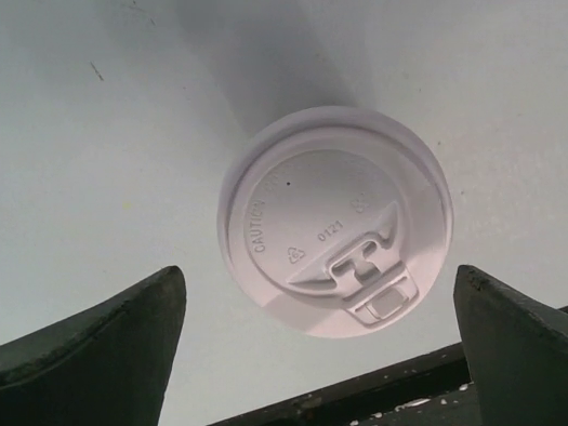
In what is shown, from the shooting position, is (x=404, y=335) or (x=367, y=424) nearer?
(x=404, y=335)

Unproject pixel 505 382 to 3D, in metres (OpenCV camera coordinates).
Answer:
(0.051, 0.039, 0.102)

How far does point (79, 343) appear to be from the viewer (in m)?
0.090

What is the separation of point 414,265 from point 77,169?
200 millimetres

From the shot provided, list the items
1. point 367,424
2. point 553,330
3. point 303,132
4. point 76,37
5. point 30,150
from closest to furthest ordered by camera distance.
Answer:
point 553,330 < point 303,132 < point 76,37 < point 30,150 < point 367,424

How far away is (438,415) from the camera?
318 mm

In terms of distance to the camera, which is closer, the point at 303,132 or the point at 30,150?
the point at 303,132

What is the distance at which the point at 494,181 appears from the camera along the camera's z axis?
0.261m

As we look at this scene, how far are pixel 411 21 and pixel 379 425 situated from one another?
26.6 centimetres

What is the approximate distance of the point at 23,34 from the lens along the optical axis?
25.1 cm

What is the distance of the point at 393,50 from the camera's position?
24.0 centimetres

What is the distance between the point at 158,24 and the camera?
0.244 metres

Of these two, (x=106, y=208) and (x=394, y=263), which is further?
(x=106, y=208)

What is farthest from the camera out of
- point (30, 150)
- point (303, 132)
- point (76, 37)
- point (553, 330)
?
point (30, 150)

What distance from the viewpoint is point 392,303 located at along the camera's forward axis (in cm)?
17.2

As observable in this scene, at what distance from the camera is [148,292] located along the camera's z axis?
0.403ft

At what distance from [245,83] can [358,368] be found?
0.197 m

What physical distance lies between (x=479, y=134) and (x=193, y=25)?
0.164 m

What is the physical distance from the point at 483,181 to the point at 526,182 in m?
0.026

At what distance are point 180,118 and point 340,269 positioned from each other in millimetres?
138

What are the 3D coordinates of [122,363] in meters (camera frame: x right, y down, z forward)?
(-0.035, 0.034, 0.105)

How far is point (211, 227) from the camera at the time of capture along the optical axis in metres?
0.281

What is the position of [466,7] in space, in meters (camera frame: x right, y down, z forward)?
(0.093, -0.105, 0.231)
